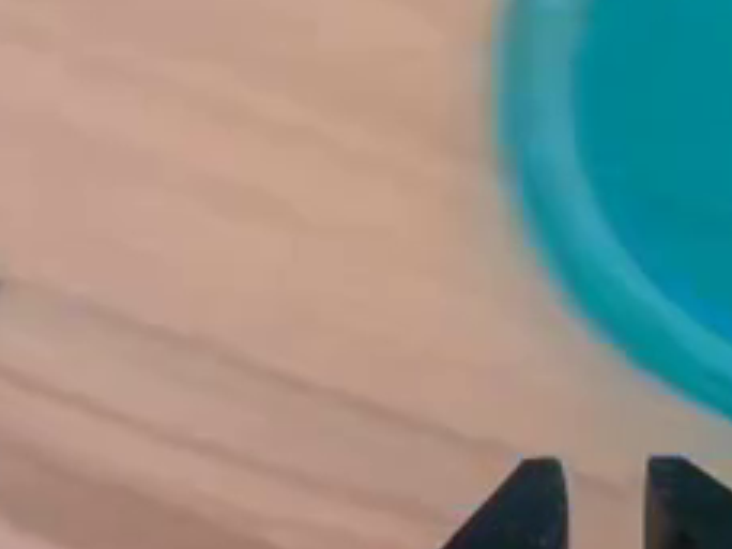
the point at (447, 524) vs the point at (216, 62) nearer	The point at (216, 62)
the point at (390, 518) distance from lens	14.0 in
the point at (293, 242) depth (from camera)	9.2 in
the point at (550, 69) z distance from camera	8.9 in
more remote of the point at (296, 505) and the point at (72, 168)	The point at (296, 505)
straight-line distance the point at (550, 69) to the point at (72, 168)	4.5 in
